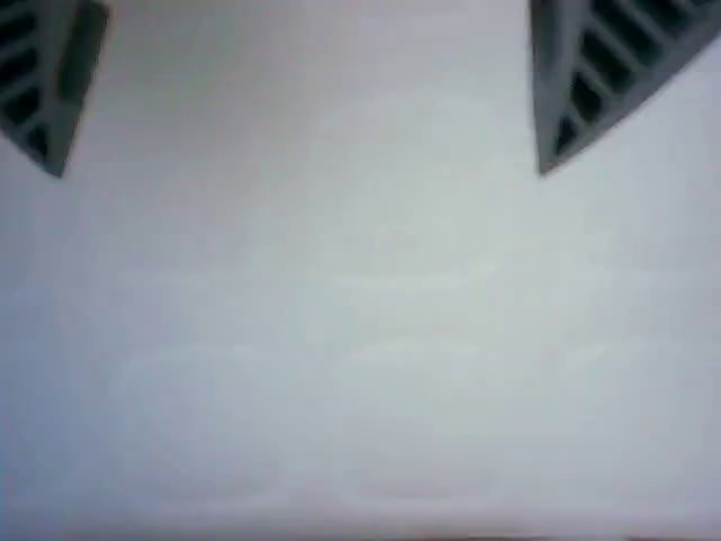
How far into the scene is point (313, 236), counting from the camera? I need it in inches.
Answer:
11.5 inches
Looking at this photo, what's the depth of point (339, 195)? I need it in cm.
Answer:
29.9 centimetres
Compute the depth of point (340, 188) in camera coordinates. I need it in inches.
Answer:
11.8 inches
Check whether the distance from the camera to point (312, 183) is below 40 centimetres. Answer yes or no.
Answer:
yes
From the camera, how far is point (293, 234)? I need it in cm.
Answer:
29.2 centimetres
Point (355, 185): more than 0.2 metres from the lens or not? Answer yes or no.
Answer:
yes
